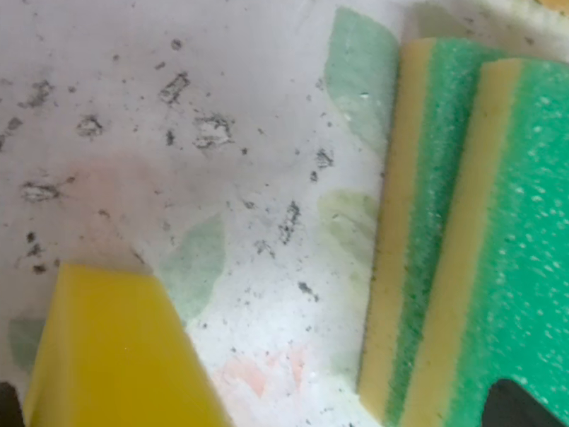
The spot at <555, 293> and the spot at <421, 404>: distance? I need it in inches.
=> 1.9 inches
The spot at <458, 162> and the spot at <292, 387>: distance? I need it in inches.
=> 3.4 inches
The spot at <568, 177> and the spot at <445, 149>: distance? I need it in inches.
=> 1.3 inches
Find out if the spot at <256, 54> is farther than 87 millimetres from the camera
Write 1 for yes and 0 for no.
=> 1
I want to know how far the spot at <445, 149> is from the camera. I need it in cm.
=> 14.5 centimetres
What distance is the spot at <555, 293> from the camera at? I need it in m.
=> 0.144 metres
